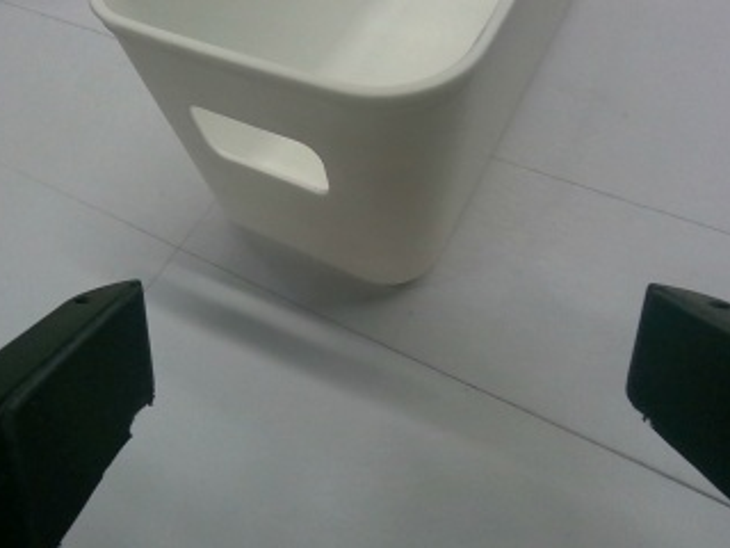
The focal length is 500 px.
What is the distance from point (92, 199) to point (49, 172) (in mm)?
30

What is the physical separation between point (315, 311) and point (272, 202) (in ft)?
0.15

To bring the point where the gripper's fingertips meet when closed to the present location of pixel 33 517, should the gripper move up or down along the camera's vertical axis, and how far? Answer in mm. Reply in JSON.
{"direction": "down", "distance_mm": 23}

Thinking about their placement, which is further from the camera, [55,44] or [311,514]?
[55,44]

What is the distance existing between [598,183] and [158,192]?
0.18m

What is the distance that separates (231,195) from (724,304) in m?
0.14

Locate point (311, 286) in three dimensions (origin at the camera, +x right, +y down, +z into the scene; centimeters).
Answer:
(-2.0, 0.5, 18.5)

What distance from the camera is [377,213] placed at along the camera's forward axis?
131mm

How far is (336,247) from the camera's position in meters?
0.16

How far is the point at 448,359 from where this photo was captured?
0.17 meters

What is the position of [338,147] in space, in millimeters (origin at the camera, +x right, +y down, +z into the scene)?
(-6, -28, 111)

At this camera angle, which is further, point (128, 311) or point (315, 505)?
point (315, 505)

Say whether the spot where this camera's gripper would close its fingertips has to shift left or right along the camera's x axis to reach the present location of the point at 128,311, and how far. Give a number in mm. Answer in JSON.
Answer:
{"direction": "left", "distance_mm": 43}

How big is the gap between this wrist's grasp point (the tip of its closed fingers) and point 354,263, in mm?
56

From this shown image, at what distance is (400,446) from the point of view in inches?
6.20

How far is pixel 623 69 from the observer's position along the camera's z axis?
23.3 cm

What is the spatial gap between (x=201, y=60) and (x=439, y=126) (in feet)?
0.17

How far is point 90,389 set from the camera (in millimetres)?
69

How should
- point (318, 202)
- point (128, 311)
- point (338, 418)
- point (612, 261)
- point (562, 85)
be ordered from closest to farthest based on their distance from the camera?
point (128, 311), point (318, 202), point (338, 418), point (612, 261), point (562, 85)

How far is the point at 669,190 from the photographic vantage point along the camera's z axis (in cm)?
19.9

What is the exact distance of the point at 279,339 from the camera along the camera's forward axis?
0.18m

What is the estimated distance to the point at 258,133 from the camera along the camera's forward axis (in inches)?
8.23

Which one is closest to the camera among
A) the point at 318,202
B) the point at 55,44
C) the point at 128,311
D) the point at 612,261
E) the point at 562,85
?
the point at 128,311

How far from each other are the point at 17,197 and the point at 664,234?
0.881 ft

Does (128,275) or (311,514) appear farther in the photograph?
(128,275)

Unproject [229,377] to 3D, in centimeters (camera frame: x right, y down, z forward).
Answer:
(-4.7, 3.6, 17.0)

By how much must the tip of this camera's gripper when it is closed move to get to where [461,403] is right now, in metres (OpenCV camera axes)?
(0.028, 0.036, 0.051)
